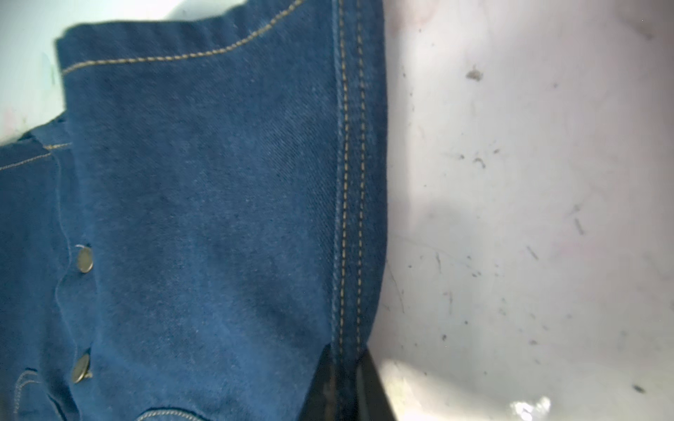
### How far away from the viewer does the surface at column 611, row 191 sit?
The camera sees the surface at column 611, row 191 at a depth of 72 millimeters.

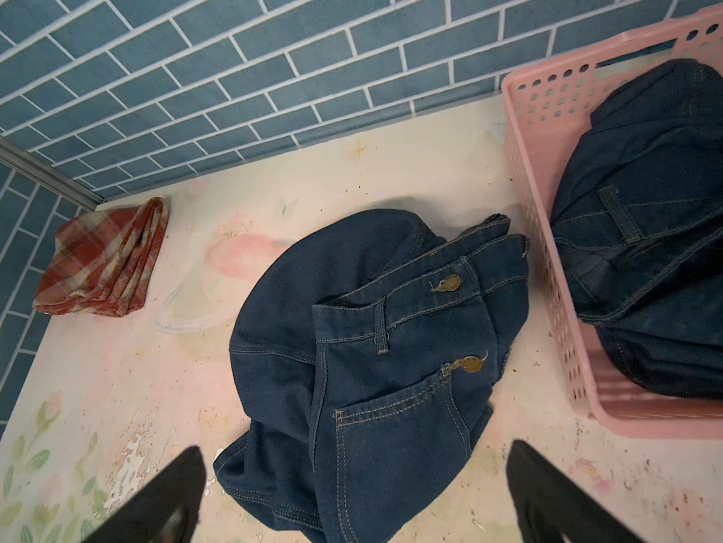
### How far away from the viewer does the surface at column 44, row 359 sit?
The camera sees the surface at column 44, row 359 at a depth of 553 millimeters.

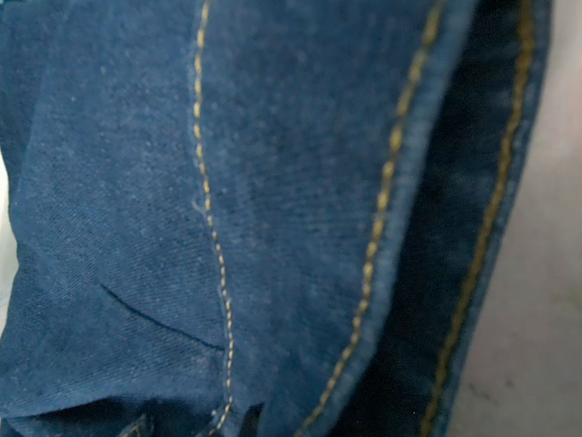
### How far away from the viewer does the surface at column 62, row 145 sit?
The camera sees the surface at column 62, row 145 at a depth of 116 millimeters.

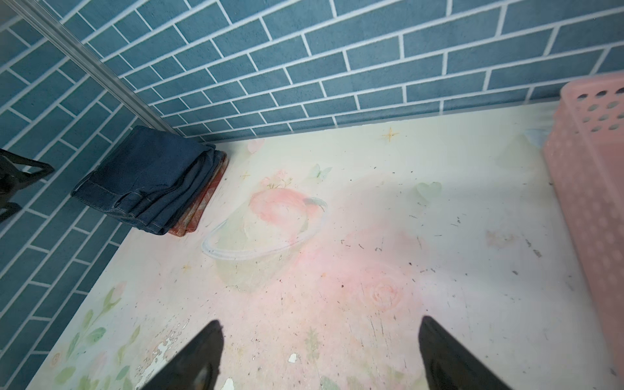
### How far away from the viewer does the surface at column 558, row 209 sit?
The camera sees the surface at column 558, row 209 at a depth of 261 millimeters.

